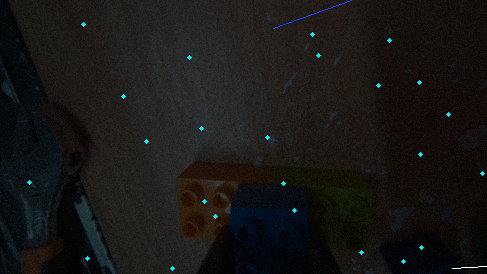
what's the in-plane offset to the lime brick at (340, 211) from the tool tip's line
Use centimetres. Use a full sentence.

Before approaching the lime brick at (340, 211), the arm must first move 3.4 cm right and 0.3 cm up.

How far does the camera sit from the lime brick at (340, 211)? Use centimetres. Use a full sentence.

The distance between the lens and the lime brick at (340, 211) is 10.3 cm.

